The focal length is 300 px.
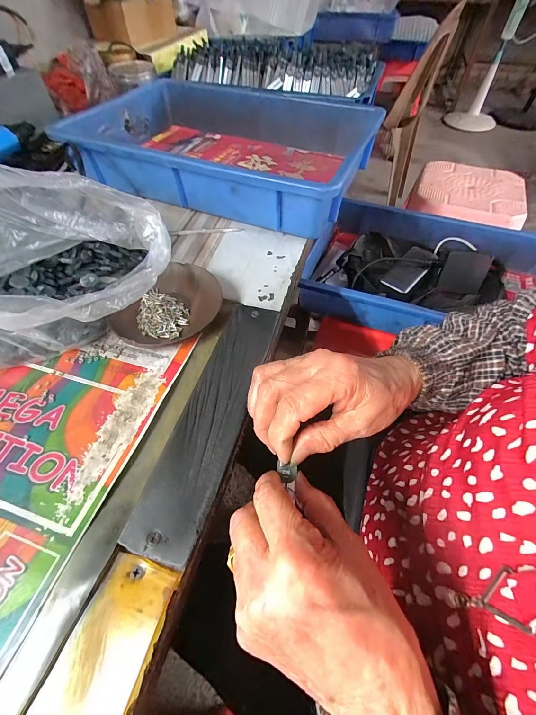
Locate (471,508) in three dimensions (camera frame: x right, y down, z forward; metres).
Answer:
(0.136, 0.101, 0.200)

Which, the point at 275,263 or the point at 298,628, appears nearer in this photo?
the point at 298,628

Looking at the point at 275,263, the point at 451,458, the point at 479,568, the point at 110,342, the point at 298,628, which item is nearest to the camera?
the point at 298,628

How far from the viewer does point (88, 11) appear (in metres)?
0.639

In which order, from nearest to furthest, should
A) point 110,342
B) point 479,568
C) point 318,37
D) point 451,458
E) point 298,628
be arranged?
point 298,628 < point 479,568 < point 451,458 < point 110,342 < point 318,37

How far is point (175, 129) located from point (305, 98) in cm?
26.7

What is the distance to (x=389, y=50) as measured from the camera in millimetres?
1429

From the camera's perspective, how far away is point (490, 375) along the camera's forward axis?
0.901 feet

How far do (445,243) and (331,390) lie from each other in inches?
22.64

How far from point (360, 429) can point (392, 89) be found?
2.191 metres

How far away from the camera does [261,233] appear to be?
1.357 ft

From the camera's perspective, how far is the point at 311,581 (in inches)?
5.09

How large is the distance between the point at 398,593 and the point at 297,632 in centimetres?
15.8

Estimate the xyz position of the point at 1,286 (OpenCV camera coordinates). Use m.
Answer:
(-0.269, -0.072, 0.301)

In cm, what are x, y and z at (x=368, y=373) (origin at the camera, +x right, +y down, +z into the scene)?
(6.7, 1.1, 20.0)

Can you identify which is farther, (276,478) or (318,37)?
(318,37)

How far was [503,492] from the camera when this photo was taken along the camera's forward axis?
0.184 meters

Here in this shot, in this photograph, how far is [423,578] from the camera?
0.716 ft

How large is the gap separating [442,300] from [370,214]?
0.244 meters

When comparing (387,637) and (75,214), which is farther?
(75,214)

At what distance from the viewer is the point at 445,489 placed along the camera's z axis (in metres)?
0.224

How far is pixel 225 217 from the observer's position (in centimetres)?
43.1

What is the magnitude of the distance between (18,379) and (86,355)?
0.061 m
